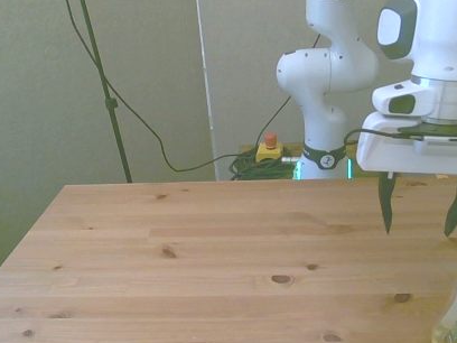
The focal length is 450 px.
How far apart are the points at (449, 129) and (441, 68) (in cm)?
7.7
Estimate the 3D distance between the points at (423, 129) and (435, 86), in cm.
6.0
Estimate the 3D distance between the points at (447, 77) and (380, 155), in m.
0.123
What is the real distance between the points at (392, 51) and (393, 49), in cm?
0.5
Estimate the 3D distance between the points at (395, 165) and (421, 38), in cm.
15.8
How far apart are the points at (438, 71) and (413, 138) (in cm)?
9.0
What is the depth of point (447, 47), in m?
0.511
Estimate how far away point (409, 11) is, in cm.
54.7
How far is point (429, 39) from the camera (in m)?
0.522
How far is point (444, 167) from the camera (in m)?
0.591
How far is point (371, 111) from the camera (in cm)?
59.7
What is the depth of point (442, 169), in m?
0.594
